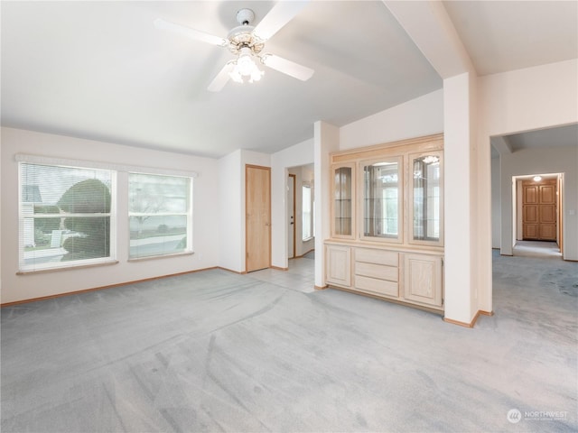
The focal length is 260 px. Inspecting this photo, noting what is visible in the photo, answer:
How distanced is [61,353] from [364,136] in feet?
14.5

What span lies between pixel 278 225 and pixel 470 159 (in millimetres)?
3562

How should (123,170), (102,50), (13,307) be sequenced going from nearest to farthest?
(102,50), (13,307), (123,170)

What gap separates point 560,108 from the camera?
2.55 metres

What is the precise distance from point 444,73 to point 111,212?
4.91 m

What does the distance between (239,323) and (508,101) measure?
3755 mm

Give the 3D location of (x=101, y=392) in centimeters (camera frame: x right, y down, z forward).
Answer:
(-126, 119, 177)

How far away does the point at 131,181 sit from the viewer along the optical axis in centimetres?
443

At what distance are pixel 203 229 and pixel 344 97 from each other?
3.61 metres

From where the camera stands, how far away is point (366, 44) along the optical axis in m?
2.40

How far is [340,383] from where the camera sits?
1834 mm

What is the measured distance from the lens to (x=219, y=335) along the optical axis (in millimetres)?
2564

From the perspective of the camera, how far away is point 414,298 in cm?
316

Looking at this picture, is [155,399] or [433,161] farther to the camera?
[433,161]

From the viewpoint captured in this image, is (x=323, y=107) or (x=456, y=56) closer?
(x=456, y=56)

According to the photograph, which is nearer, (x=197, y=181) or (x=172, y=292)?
(x=172, y=292)

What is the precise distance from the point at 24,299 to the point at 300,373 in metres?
3.92

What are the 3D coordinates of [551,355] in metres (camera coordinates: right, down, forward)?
(2.15, 1.14, 2.15)

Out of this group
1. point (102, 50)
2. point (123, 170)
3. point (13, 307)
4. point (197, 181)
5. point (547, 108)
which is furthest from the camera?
point (197, 181)

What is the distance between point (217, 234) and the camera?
5.57 meters

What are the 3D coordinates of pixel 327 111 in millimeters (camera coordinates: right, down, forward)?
(545, -1495, 3732)

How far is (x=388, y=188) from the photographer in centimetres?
365

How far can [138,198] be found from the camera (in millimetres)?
4527
